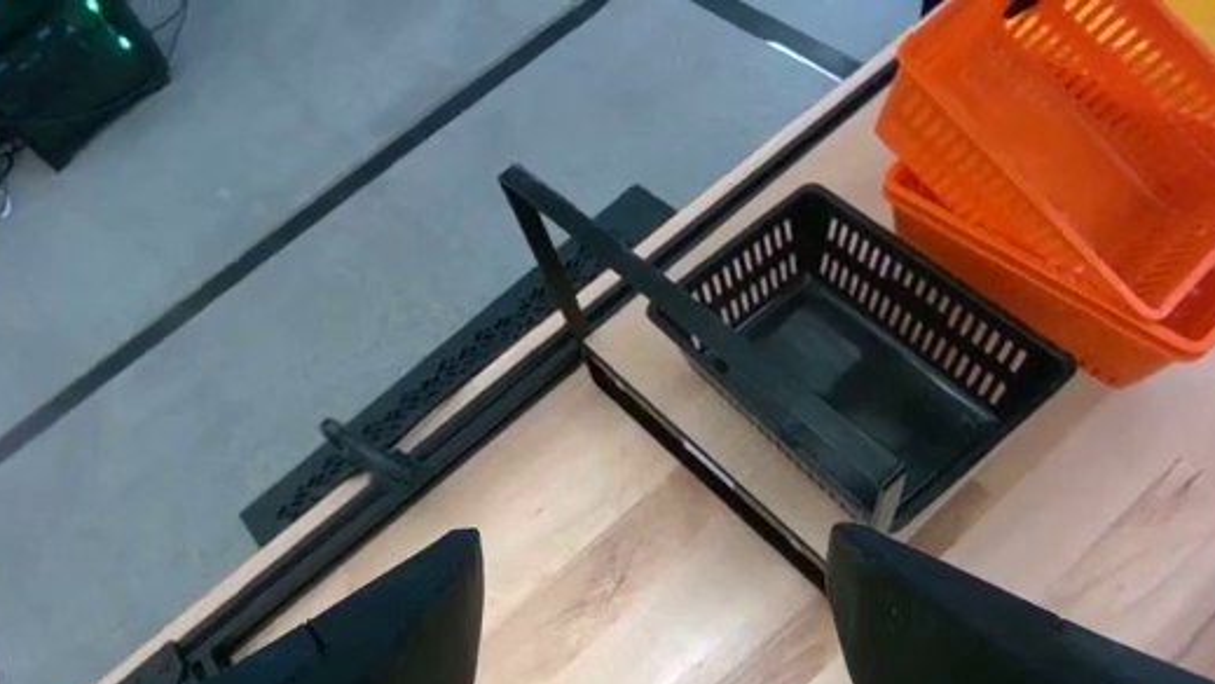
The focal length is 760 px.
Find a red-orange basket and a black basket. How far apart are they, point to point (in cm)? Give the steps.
Red-orange basket: at (1073, 120), depth ≈ 37.0 cm
Black basket: at (907, 373), depth ≈ 39.4 cm
Offset in the image plane ≈ 14.4 cm
Depth offset = 39.4 - 37.0 = 2.4 cm
Distance = sqrt(offset in the image plane^2 + depth offset^2) = sqrt(14.4^2 + 2.4^2) = 14.6 cm
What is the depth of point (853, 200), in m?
0.459
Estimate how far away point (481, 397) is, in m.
0.471
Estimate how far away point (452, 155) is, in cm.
186.8
